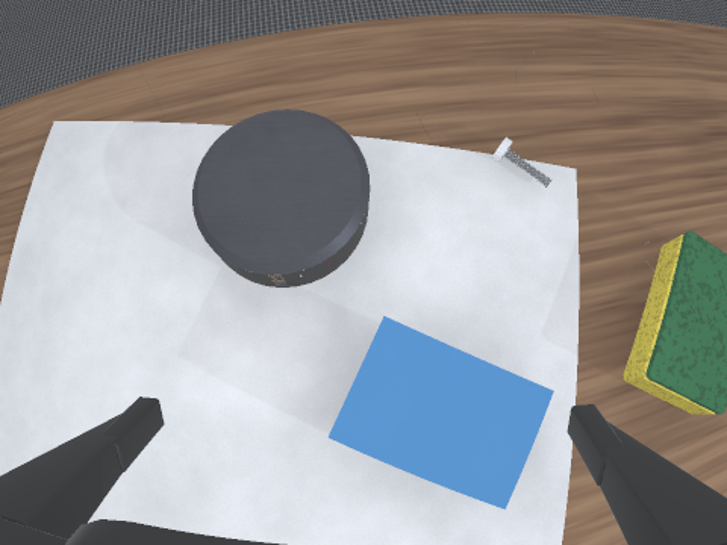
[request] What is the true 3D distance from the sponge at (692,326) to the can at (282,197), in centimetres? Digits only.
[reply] 21.7
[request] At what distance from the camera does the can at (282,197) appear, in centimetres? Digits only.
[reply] 21.7
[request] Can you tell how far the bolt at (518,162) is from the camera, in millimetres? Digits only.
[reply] 254
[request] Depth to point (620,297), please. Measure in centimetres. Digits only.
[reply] 24.7
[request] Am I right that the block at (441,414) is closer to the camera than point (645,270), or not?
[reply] Yes.
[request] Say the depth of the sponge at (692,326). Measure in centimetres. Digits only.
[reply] 21.3
